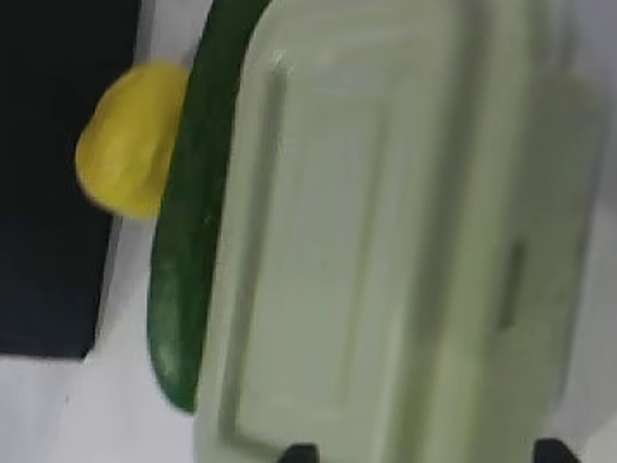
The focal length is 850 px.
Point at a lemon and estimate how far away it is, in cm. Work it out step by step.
Pixel: (125, 147)
Opposite edges: (112, 210), (143, 65)
Size in pixels = √((143 - 112)² + (210 - 65)²) = 148 px
Real size ≈ 6.1 cm
Distance = focal length × real size / size in pixels = 850 × 6.1 / 148 = 35.0 cm
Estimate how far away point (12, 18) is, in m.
0.383
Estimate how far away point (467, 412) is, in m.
0.174
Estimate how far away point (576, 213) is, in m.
0.182
